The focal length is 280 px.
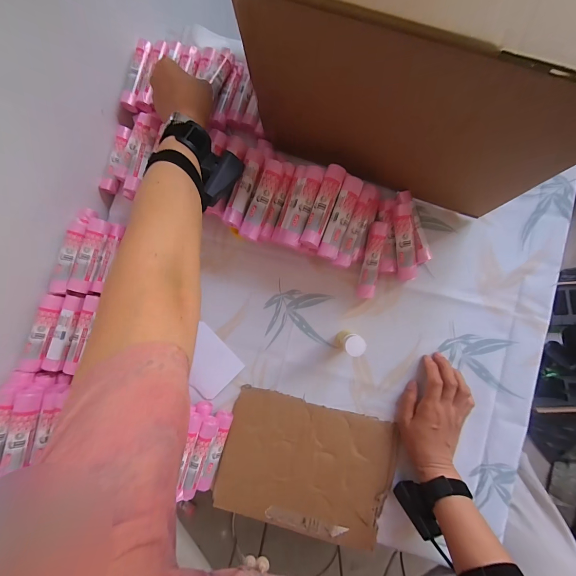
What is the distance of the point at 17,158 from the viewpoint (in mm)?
401

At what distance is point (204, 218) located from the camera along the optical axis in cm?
49.4

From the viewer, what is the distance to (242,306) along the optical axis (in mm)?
493

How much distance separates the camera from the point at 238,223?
0.42 m

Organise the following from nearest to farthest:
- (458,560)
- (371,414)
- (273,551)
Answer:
(458,560) → (371,414) → (273,551)

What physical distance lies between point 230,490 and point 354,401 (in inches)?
9.75

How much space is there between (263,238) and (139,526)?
0.35 metres

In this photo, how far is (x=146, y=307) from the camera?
216 millimetres

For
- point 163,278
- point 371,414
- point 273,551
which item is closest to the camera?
point 163,278

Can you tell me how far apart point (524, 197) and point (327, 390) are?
0.46 m

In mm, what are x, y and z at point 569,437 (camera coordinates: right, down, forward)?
(858, 454, 847)

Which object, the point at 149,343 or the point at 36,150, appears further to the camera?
the point at 36,150

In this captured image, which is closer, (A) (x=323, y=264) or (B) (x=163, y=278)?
(B) (x=163, y=278)

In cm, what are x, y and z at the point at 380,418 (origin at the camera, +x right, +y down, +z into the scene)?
(15.3, 21.6, 46.0)

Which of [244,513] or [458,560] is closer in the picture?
[458,560]

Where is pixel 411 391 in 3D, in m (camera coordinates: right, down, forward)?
(0.199, 0.167, 0.449)

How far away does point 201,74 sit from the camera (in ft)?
1.57

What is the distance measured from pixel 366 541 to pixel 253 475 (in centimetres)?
20.5

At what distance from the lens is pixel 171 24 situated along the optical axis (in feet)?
1.95

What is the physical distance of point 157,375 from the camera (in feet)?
0.63

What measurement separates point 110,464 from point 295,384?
34.7cm

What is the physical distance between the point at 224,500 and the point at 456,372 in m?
0.42

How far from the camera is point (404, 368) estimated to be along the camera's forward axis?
0.47 metres
